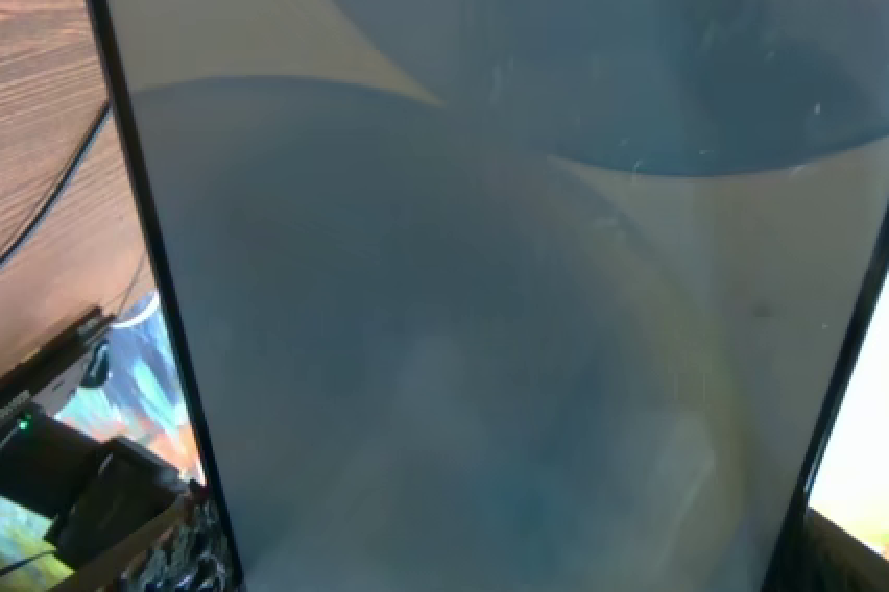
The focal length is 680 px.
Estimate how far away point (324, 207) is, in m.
0.070
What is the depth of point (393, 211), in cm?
7.0
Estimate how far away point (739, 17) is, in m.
0.060
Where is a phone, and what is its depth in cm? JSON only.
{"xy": [524, 142], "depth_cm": 6.6}
